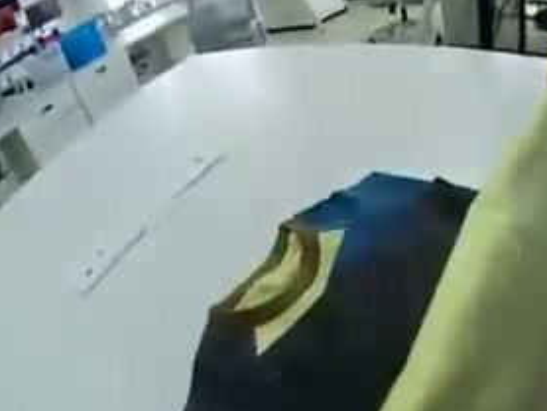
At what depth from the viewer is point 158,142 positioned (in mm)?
759

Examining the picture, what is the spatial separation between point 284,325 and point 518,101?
46.7 cm

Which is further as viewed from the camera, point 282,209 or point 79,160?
point 79,160

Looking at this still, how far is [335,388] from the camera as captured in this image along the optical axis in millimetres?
274

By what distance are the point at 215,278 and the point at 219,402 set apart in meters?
0.145

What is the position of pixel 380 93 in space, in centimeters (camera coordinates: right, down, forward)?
(16.4, -18.4, 63.8)

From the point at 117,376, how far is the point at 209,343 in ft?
0.353

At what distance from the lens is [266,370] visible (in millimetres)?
306

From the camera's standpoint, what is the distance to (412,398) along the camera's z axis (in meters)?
0.110

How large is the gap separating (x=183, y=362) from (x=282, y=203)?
0.213m

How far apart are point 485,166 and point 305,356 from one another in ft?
0.966

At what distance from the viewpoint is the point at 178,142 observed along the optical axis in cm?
72.6

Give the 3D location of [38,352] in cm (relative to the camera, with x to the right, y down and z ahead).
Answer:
(-29.8, 15.9, 42.9)

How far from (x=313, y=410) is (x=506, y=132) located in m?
0.412

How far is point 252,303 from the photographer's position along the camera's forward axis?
36.7cm

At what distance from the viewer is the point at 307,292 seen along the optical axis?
35.8cm

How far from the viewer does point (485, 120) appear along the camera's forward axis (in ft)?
1.641

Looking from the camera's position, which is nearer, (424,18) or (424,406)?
(424,406)

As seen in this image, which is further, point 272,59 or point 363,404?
point 272,59

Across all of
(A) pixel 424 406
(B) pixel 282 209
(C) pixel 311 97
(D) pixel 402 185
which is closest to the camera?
(A) pixel 424 406

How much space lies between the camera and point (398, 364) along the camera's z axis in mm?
273

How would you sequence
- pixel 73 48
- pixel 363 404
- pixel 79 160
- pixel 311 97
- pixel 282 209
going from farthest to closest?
pixel 73 48, pixel 79 160, pixel 311 97, pixel 282 209, pixel 363 404

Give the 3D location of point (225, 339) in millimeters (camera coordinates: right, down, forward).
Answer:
(-44, 113, 345)
